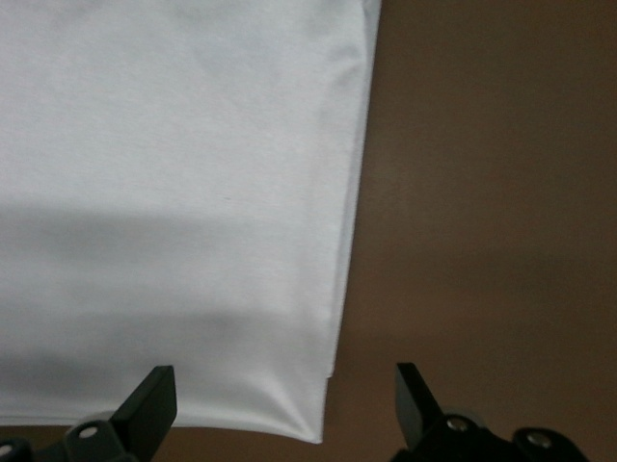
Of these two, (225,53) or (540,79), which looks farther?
(540,79)

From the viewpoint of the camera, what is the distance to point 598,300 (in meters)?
0.310

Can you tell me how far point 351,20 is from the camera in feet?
0.792

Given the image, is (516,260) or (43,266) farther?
(516,260)

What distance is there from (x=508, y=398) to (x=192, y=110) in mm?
326

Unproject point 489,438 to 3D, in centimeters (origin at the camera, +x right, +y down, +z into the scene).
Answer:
(5.0, 5.7, 10.3)

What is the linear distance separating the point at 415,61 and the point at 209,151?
6.28 inches

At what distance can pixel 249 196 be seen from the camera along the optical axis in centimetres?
24.6

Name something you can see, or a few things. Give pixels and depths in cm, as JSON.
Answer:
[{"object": "white cloth", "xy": [174, 192], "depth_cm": 23.8}]

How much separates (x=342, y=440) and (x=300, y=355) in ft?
0.275

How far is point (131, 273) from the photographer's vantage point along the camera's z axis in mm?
236

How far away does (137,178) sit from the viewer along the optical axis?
0.234 metres

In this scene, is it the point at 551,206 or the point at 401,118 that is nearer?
the point at 401,118

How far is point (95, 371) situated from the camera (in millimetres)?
229

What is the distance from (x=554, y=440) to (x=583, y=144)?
0.284m

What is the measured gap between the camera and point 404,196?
27.2 cm

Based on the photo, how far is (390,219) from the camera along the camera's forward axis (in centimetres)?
27.1

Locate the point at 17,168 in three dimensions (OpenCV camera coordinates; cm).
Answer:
(-17.6, -3.8, 22.2)
